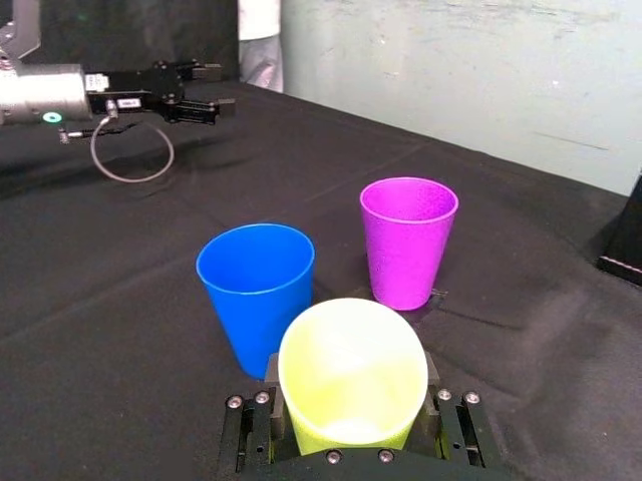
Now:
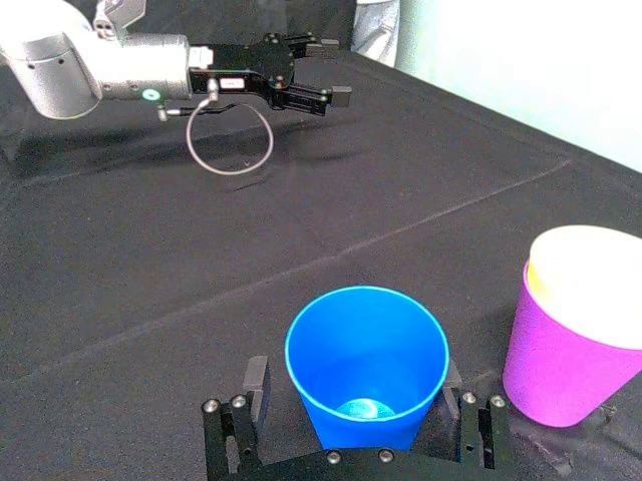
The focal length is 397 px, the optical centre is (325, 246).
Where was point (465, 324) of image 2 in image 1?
[343, 261]
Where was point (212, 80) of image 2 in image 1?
[110, 101]
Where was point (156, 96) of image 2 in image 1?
[58, 118]
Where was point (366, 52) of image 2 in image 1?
[255, 82]
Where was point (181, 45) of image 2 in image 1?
[76, 73]
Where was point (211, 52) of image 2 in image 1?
[106, 78]
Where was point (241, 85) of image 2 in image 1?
[137, 104]
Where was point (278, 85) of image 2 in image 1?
[171, 101]
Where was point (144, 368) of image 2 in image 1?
[78, 334]
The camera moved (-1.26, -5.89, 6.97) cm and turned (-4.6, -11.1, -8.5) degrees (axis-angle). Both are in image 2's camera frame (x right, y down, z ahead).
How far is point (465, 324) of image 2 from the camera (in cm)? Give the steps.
In image 1: (343, 261)
Lens distortion: small
With the camera's turn undone = (343, 261) rotated by (4.6, 11.1, 8.5) degrees = (421, 237)
Parallax in y = 237 − 324 = -87 px
Pixels from centre = 237 − 246 = -9 px
Depth = (focal length × move down − pixels from centre × move ahead) / parallax = (397 × (-5.89) − (-9) × 6.97) / (-87) = (-2338.33 − (-62.73)) / (-87) = -2275.6 / (-87) = 26.2 cm
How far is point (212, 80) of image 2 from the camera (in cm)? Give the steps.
In image 1: (110, 101)
Lens distortion: small
With the camera's turn undone = (110, 101) rotated by (4.6, 11.1, 8.5) degrees = (220, 53)
Parallax in y = 53 − 80 = -27 px
Pixels from centre = 53 − 246 = -193 px
Depth = (focal length × move down − pixels from centre × move ahead) / parallax = (397 × (-5.89) − (-193) × 6.97) / (-27) = (-2338.33 − (-1345.21)) / (-27) = -993.12 / (-27) = 36.8 cm
